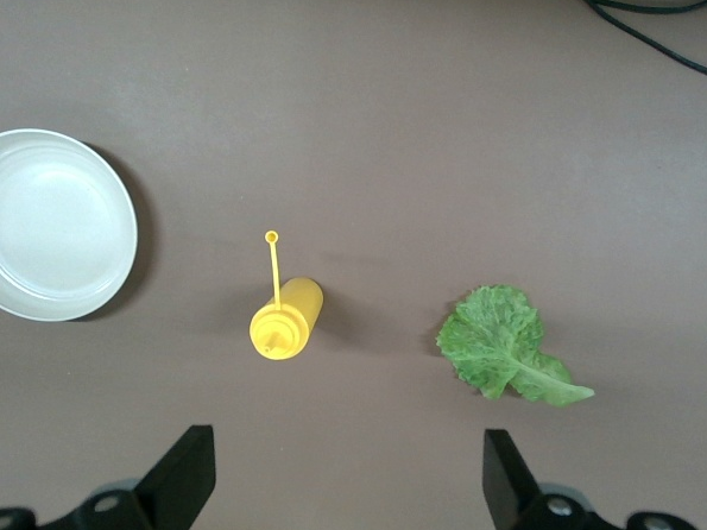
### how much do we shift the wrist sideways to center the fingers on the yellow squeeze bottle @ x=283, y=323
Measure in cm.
6.5 cm to the left

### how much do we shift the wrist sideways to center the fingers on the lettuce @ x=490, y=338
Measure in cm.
12.9 cm to the right

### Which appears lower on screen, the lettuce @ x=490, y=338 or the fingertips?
the fingertips

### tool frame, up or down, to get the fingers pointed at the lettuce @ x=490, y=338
down

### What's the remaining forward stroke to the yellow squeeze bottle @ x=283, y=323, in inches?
7.7 in

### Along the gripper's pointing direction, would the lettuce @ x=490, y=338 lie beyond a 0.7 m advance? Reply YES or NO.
NO

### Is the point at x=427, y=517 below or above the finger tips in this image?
below

